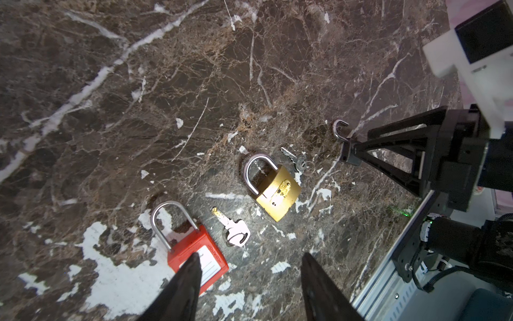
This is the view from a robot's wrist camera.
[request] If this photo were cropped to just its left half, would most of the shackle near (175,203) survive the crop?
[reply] Yes
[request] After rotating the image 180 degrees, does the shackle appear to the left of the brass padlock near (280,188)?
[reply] No
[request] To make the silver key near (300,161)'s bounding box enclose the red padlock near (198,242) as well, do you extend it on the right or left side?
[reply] Left
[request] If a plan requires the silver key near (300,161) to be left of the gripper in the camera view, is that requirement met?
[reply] No
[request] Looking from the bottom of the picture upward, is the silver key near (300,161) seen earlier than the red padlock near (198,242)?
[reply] No
